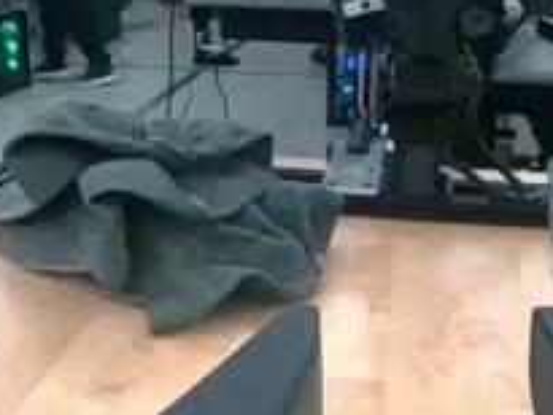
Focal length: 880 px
As the crow flies, the surface at (306, 338) to the surface at (4, 284) is 21.9 inches.
The surface at (465, 98) lies at roughly 28.8 inches from the camera.
Checking the surface at (4, 284) against the surface at (179, 362), the farther from the camera turns out to be the surface at (4, 284).
Of the surface at (306, 338) and the surface at (300, 30), the one farther from the camera is the surface at (300, 30).
Along the camera's viewing axis, the surface at (497, 413) is 18.3 inches out.
